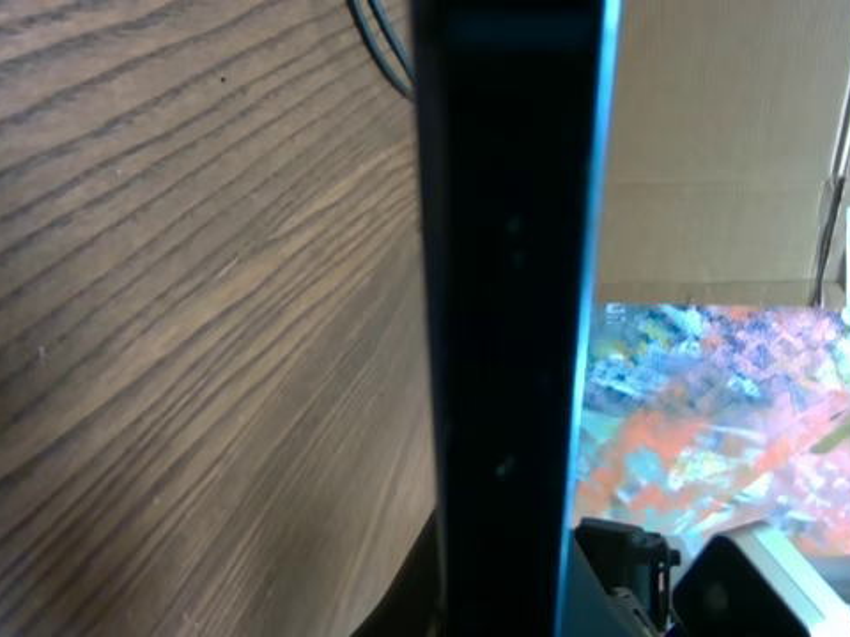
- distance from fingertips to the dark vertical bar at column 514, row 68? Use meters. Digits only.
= 0.075
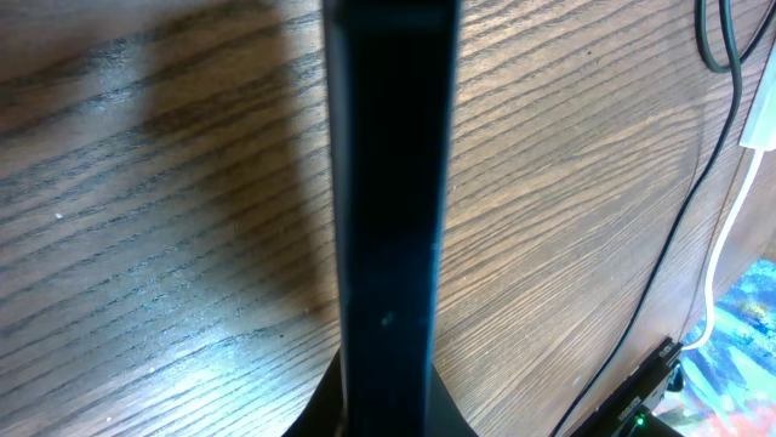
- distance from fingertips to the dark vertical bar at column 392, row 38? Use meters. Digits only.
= 0.076
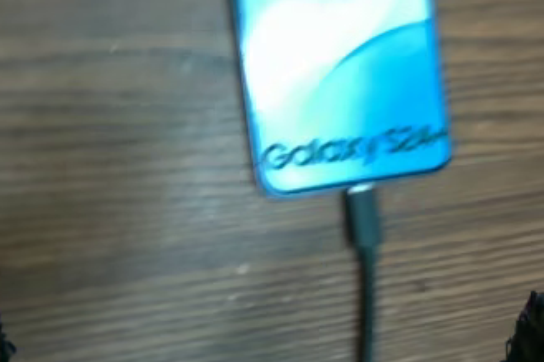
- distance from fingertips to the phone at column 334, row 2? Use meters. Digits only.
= 0.131
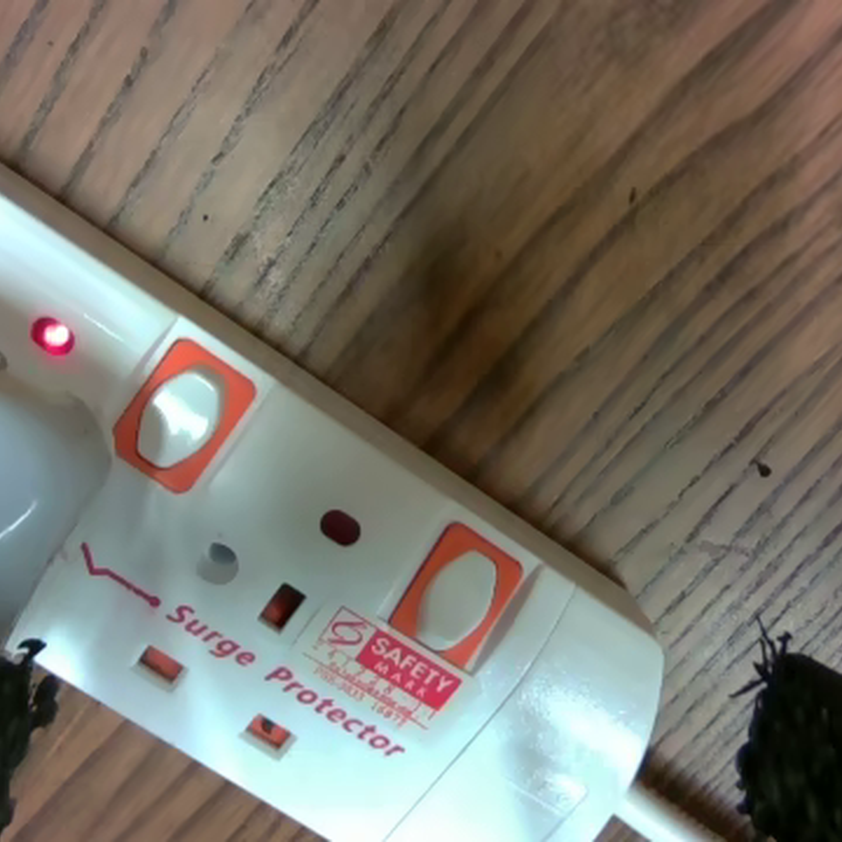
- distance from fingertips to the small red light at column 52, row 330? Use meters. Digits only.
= 0.076
